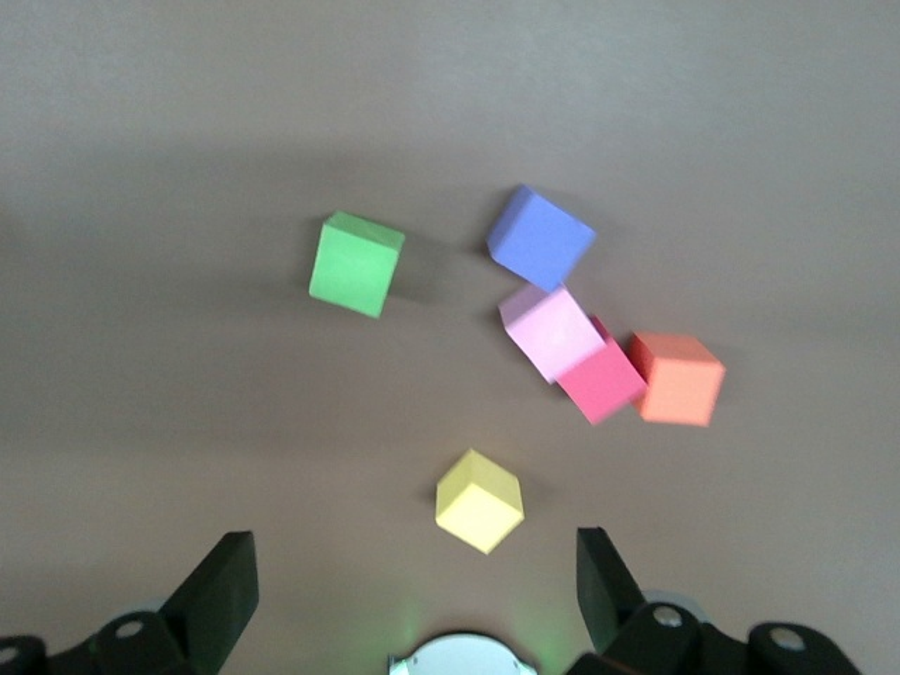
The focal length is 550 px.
Query: To make the purple block at pixel (536, 239)'s bounding box enclose the orange block at pixel (679, 369) as well, do you extend it on the right or left side?
Result: right
Query: Which way, left or right, should the view swing so the shot moves off the green block at pixel (357, 256) and onto the purple block at pixel (536, 239)?
Result: right
Query: Which way should I push the green block at pixel (357, 256) to get it farther from the orange block at pixel (679, 369): left or right, from the camera's view?
Result: left
